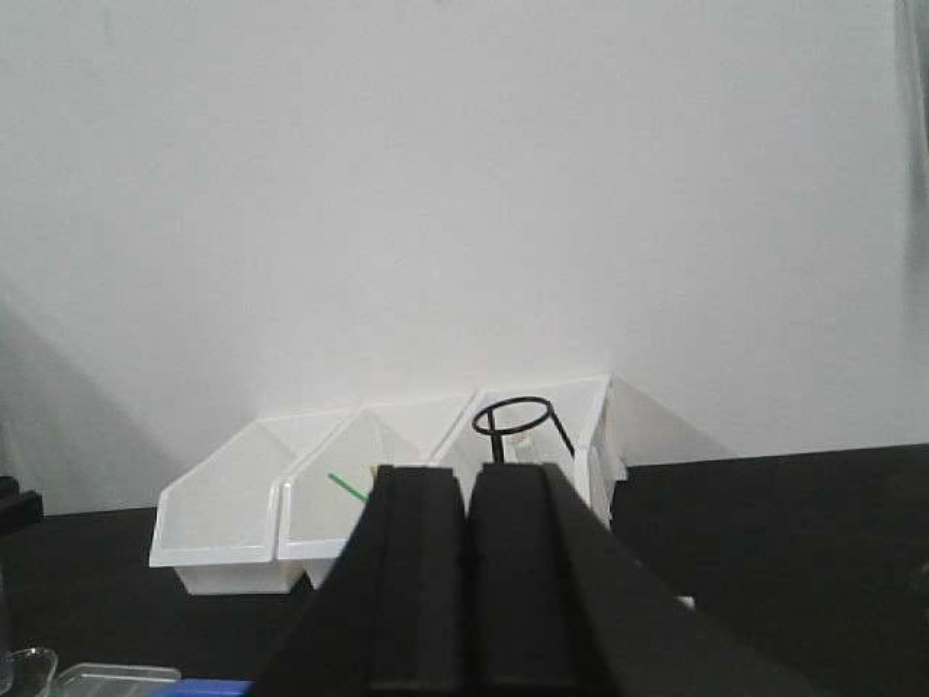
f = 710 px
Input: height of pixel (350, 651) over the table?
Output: 0.351 meters.
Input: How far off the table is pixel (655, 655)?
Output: 0.347 meters.
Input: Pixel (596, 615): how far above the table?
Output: 0.347 meters.
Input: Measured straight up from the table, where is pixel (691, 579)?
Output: 0.000 meters.
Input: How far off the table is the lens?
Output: 0.397 meters.
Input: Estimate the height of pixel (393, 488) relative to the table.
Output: 0.349 meters.
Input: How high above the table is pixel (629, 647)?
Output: 0.347 meters.
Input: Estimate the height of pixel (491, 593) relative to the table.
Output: 0.345 meters.
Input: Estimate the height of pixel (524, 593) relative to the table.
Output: 0.343 meters.
